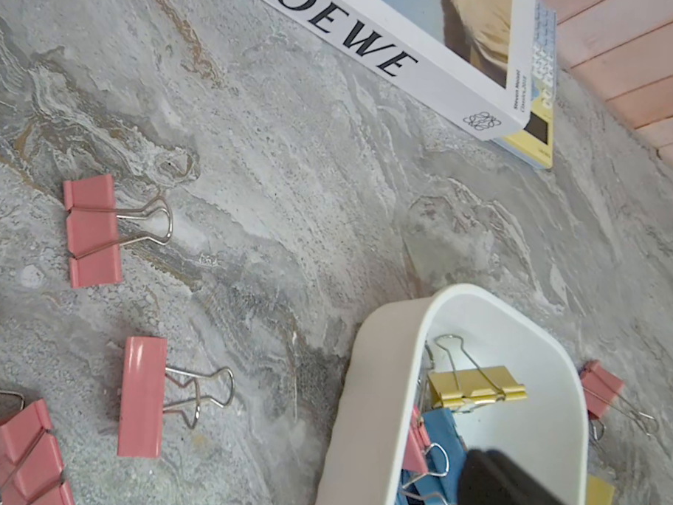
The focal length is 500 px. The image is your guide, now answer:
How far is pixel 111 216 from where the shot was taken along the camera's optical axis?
8.75 inches

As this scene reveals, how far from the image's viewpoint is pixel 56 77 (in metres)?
0.23

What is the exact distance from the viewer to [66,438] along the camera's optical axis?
22.3cm

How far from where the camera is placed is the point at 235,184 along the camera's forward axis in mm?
292

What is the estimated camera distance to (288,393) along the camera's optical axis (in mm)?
306

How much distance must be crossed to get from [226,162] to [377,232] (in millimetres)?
124

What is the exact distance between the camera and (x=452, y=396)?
33.6 centimetres

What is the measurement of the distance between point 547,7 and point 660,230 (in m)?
0.27

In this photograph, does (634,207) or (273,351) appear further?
(634,207)

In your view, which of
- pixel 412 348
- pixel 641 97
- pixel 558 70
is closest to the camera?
pixel 412 348

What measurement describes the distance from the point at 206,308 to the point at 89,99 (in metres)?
0.12

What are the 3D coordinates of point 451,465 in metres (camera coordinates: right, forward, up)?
(0.066, 0.353, -0.122)

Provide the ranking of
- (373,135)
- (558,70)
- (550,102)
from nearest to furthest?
1. (373,135)
2. (550,102)
3. (558,70)

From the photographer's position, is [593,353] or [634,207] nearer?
[593,353]

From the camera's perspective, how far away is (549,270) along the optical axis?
492mm

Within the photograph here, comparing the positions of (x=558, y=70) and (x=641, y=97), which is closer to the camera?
(x=558, y=70)

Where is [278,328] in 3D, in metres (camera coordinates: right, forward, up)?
(-0.038, 0.304, -0.042)

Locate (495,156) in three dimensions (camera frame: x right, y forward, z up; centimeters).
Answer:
(12.9, 46.1, 7.9)

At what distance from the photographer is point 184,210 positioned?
10.60 inches

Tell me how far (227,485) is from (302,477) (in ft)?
0.16

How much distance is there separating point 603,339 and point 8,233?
0.51 m

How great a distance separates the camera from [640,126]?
2.221 ft

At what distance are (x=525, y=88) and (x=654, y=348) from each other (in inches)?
12.32
